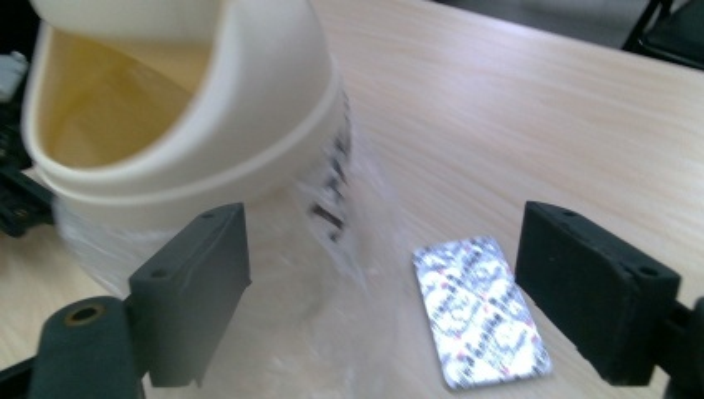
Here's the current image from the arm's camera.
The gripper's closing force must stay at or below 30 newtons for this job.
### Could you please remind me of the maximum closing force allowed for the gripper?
30 newtons

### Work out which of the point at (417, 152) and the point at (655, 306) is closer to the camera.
The point at (655, 306) is closer.

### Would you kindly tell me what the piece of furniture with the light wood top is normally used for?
It is normally used for putting things on while working or eating.

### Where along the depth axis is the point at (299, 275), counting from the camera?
That's 7.0 inches.

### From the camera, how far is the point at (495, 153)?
Looks like 11.6 inches.

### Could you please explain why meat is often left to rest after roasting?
Resting lets the juices settle back through the meat, so less is lost when it is carved.

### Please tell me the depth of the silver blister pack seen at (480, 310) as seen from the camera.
About 8.3 inches.

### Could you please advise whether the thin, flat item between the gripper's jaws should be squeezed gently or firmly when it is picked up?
Gently

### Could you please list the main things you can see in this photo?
I can see a white container with an opening in its top, clear plastic around it, a flat silver patterned pack, a light wooden table and dark gripper jaws.

